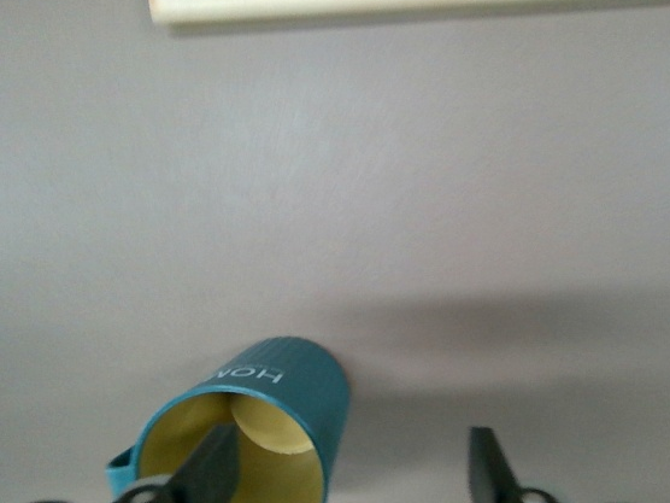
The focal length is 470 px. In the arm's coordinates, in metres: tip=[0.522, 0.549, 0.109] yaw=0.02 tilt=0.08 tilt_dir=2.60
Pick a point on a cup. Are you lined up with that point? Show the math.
Cup: pixel (284, 392)
Going straight down, the gripper lands at: (381, 359)
Offset right in the image ≈ -0.034 m
Offset up in the image ≈ 0.007 m (measured parallel to the ground, though from here the point appears below the landing spot)
Image right, in the arm's axes = (cos(yaw), sin(yaw)) = (cos(0.02), sin(0.02)) = (1.000, 0.020)
Image up, in the arm's axes = (-sin(yaw), cos(yaw)) = (-0.020, 1.000)
Move = offset right · image right + offset up · image up = -0.034 · (1.000, 0.020) + 0.007 · (-0.020, 1.000) = (-0.034, 0.006) m
Goal = tip + move = (0.522, 0.549) + (-0.034, 0.006) = (0.488, 0.555) m
Length of the move = √((-0.034)² + 0.006²) = 0.035 m
Lined up (within 0.02 m)? 0.035 ≥ 0.02, so no
